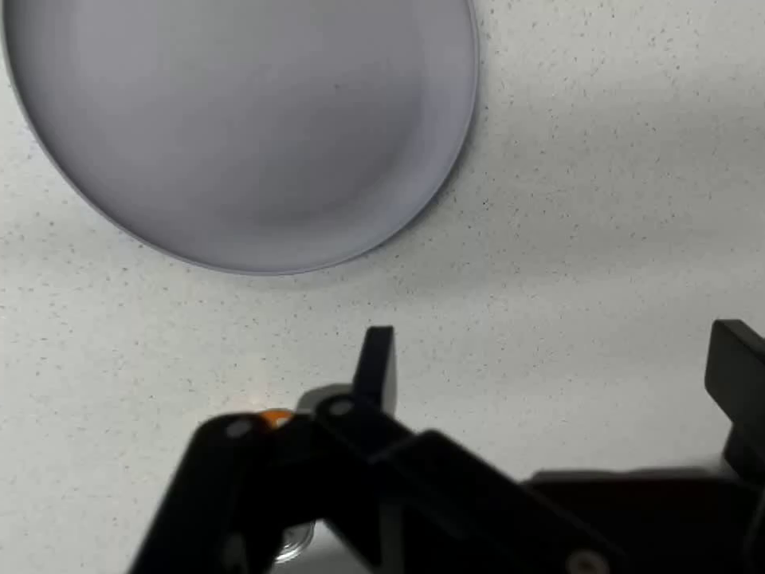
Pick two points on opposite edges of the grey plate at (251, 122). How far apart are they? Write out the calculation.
Actual size ≈ 25.5 cm
Opposite edges: (38, 136), (464, 136)
Size in pixels = 464 − 38 = 426 px
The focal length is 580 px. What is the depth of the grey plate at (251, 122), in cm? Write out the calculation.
Distance = focal length × actual size ÷ size in pixels = 580 × 25.5 ÷ 426 = 34.7 cm
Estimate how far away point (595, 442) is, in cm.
59.9
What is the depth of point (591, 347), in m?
0.537
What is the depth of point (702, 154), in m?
0.472
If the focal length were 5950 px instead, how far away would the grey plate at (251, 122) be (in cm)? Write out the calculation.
Distance = focal length × actual size ÷ size in pixels = 5950 × 25.5 ÷ 426 = 356.2 cm
